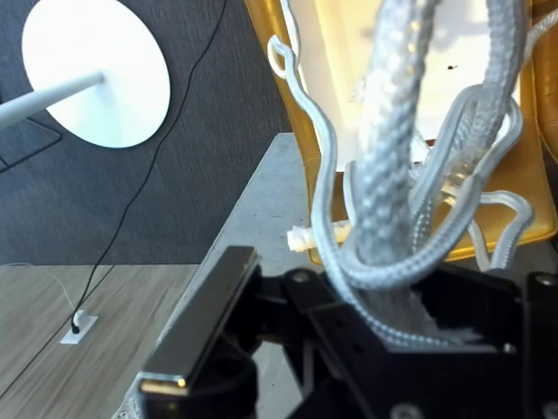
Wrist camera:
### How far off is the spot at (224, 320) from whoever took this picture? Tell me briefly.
Maybe 0.3 feet.

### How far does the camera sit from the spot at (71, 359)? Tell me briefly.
5.5 feet from the camera.

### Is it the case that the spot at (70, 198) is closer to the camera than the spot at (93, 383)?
no

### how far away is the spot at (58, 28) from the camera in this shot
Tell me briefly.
Somewhere near 5.3 feet.

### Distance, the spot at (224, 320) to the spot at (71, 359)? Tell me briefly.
Looks like 6.0 feet.

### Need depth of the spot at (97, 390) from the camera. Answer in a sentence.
It's 5.0 feet away.

